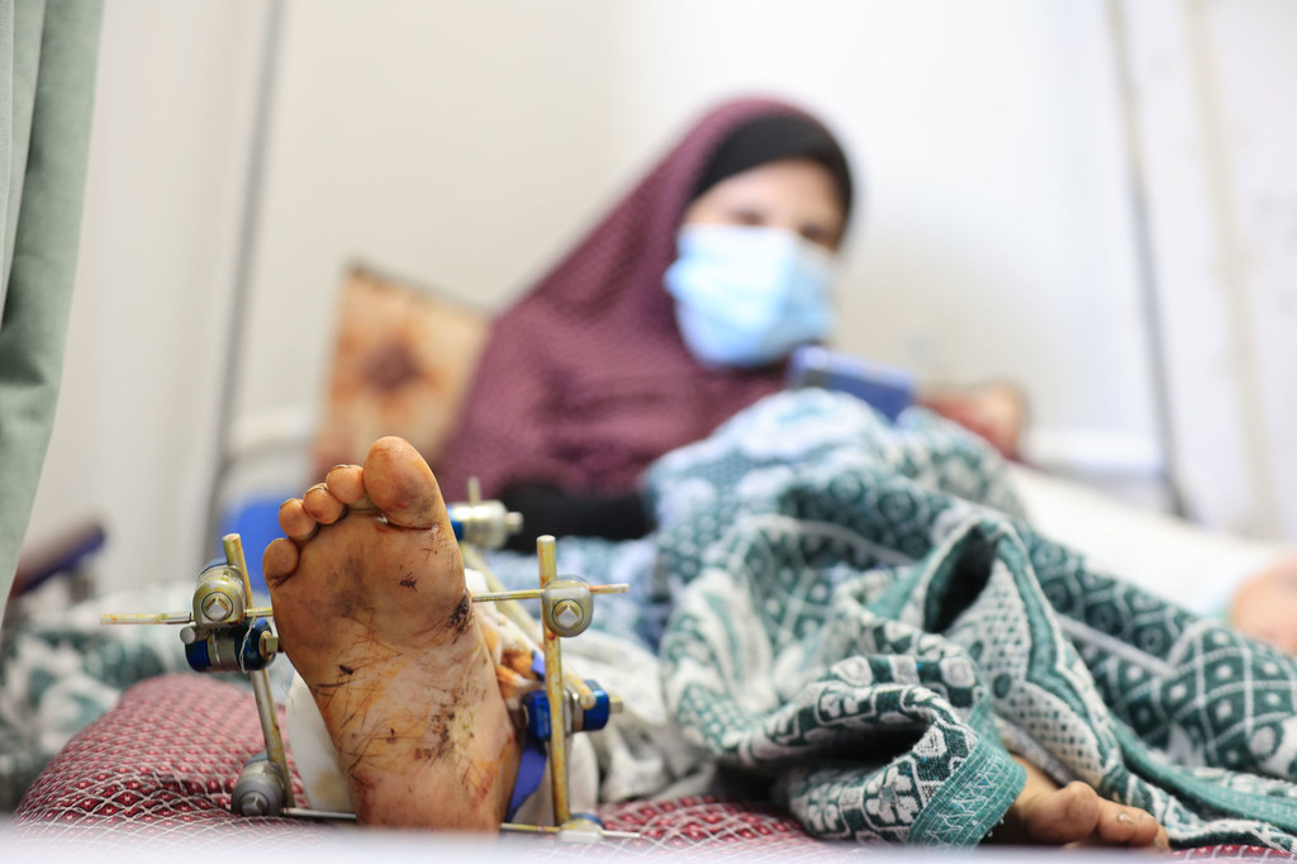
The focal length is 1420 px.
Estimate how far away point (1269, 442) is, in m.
1.68
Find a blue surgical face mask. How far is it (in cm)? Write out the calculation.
Position in the image: (749, 293)
Opposite edges: (666, 286), (830, 299)
Apparent size = √((830 − 666)² + (299 − 286)²) = 165 px
True size ≈ 16.9 cm
Depth = focal length × true size ÷ apparent size = 1420 × 16.9 ÷ 165 = 145.4 cm
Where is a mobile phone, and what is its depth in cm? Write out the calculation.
Position in the image: (853, 378)
Opposite edges: (789, 360), (913, 395)
Apparent size = √((913 − 789)² + (395 − 360)²) = 129 px
True size ≈ 12.1 cm
Depth = focal length × true size ÷ apparent size = 1420 × 12.1 ÷ 129 = 133.2 cm
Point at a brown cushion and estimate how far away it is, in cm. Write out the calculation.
Position in the image: (395, 368)
Opposite edges: (321, 476), (435, 292)
Apparent size = √((435 − 321)² + (476 − 292)²) = 216 px
True size ≈ 23.4 cm
Depth = focal length × true size ÷ apparent size = 1420 × 23.4 ÷ 216 = 153.8 cm
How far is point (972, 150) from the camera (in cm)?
185.5
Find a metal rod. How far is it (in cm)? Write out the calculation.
Position in the image: (554, 688)
Opposite edges: (544, 535), (561, 822)
Apparent size = √((561 − 544)² + (822 − 535)²) = 288 px
True size ≈ 15.4 cm
Depth = focal length × true size ÷ apparent size = 1420 × 15.4 ÷ 288 = 75.9 cm
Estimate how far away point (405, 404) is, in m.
1.52
